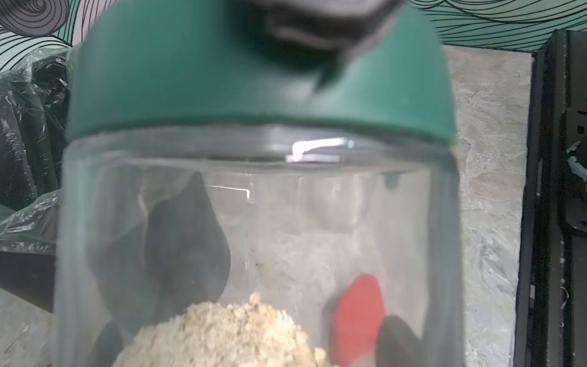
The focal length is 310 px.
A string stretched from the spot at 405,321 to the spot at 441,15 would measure 0.74 m.
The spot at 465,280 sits 0.38 m from the camera.
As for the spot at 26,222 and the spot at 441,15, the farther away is the spot at 441,15.
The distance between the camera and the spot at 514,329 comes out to 0.35 m.
